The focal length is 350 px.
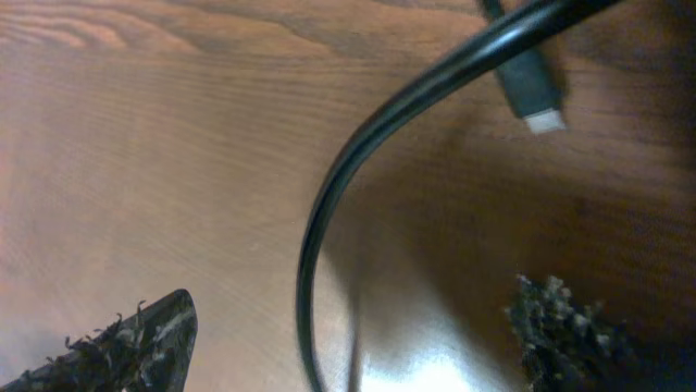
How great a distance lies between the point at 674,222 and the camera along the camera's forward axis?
0.278 feet

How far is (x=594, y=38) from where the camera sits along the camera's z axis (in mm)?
97

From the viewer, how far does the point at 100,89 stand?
235 millimetres

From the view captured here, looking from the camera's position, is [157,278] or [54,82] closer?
[157,278]

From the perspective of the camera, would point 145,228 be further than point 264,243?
Yes

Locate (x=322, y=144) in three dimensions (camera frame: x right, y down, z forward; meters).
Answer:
(-0.009, -0.020, 0.139)

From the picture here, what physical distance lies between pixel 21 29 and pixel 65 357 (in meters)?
0.401

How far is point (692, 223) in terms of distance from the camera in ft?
0.273

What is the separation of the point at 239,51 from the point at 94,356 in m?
0.144

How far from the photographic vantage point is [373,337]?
120mm

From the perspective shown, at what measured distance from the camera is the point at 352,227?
12.9 cm

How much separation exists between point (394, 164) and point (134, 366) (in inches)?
3.62

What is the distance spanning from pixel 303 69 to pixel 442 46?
0.058 metres

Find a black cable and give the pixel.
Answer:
[310,261]

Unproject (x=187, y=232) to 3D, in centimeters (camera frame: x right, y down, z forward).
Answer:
(-7.8, 1.9, 17.5)

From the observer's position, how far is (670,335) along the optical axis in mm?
83

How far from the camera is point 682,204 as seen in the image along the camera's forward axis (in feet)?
0.277

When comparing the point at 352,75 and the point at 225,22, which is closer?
the point at 352,75
